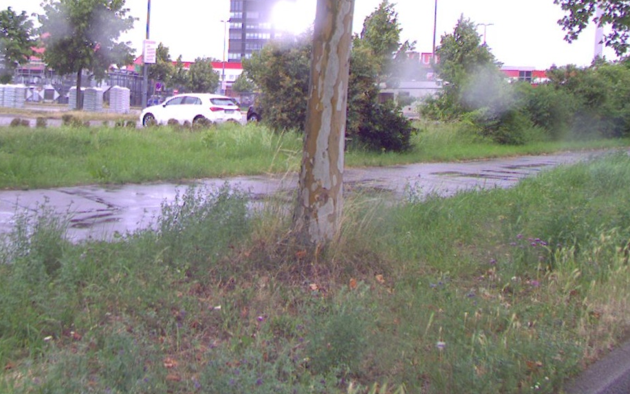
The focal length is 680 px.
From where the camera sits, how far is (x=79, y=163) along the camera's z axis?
41.4 feet

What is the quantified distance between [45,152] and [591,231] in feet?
34.2

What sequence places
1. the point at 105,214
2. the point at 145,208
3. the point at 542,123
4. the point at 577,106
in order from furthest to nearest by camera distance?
the point at 577,106
the point at 542,123
the point at 145,208
the point at 105,214

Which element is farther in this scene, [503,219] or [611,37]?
[611,37]

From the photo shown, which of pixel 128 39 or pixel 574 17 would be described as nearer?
pixel 574 17

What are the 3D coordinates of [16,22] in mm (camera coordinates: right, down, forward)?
(-24720, -13828, 52585)

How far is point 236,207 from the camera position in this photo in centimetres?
683

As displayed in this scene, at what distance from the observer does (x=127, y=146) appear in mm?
14887

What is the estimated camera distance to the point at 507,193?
11.4 metres

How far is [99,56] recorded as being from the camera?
1409 inches

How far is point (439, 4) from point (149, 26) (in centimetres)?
3197

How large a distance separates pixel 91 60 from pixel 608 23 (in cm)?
2627

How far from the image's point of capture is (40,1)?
3387cm

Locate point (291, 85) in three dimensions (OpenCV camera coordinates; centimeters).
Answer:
(-62, -282, 1810)

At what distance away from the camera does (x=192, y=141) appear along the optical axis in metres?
15.6

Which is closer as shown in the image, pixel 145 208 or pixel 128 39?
pixel 145 208

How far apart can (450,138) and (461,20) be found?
18.9 meters

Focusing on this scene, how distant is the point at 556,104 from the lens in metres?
28.5

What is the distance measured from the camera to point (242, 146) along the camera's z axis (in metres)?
15.4

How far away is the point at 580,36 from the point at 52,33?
26.2 metres

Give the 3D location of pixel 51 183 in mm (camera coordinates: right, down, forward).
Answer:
(-4021, -146, 10014)

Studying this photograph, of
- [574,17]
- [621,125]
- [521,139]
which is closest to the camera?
[574,17]

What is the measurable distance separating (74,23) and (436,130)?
21.4m
